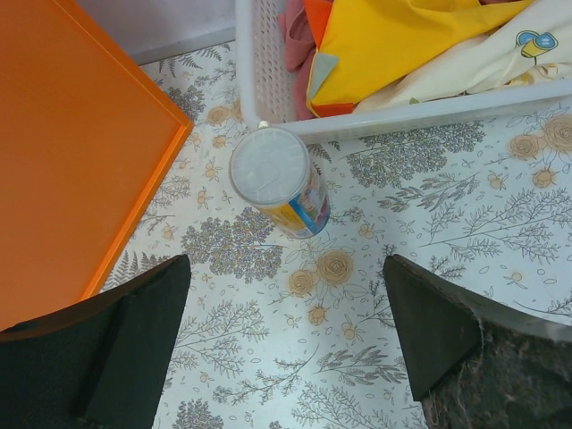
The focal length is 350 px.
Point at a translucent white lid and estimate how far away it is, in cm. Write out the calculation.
Location: (269, 170)
Opposite edges: (230, 166), (309, 166)
Size in the image = 309 - 230 = 79 px
True size ≈ 6.4 cm
Depth = focal length * true size / size in the image = 350 * 6.4 / 79 = 28.4 cm
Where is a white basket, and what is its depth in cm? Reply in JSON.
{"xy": [264, 80], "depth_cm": 37.1}
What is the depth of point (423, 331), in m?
0.108
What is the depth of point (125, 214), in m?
0.440
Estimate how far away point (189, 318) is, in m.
0.406
